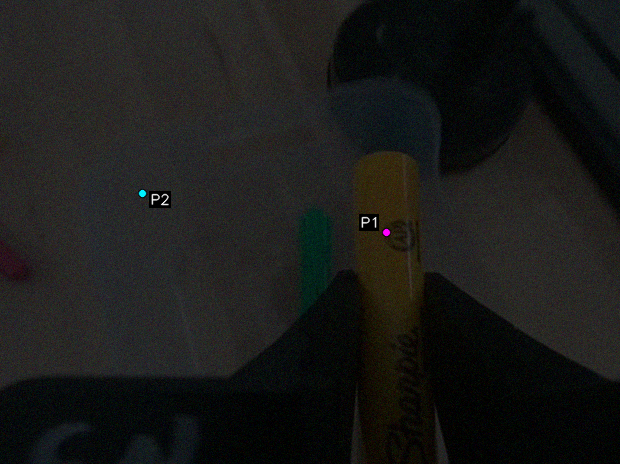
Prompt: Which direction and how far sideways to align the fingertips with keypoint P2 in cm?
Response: left by 12.4 centimetres

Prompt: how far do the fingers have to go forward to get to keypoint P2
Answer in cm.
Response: 13.0 centimetres

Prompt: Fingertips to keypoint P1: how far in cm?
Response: 2.2 centimetres

